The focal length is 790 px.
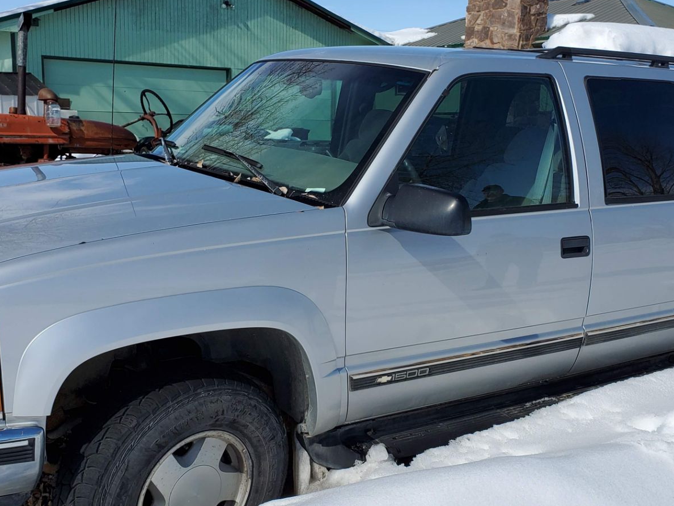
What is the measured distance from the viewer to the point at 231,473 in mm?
3008

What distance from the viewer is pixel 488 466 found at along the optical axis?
8.81 ft

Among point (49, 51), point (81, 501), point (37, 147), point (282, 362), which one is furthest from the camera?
point (49, 51)

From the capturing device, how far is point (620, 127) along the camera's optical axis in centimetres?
386

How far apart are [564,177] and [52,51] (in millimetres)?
15224

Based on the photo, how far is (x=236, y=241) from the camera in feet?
9.04

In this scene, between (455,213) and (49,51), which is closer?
(455,213)

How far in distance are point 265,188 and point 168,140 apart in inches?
40.5

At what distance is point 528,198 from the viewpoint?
3.51 m

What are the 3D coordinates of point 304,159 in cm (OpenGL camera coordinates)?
(-13, 38, -331)

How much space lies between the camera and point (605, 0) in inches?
828

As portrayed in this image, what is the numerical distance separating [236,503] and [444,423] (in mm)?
991

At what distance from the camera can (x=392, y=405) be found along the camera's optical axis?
328 centimetres

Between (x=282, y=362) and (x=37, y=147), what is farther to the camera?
(x=37, y=147)

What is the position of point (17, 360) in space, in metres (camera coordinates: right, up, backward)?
(-0.97, -0.33, -2.41)

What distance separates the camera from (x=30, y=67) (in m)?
16.5

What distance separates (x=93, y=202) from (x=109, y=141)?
292 inches

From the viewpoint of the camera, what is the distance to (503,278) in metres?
3.37

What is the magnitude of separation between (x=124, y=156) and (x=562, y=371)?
7.81ft

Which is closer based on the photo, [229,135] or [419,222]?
[419,222]

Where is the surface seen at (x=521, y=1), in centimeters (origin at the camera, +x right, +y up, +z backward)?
(309, 418, -1348)

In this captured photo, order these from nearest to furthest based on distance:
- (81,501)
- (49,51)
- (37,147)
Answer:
(81,501)
(37,147)
(49,51)

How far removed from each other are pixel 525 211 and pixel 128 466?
6.37 ft
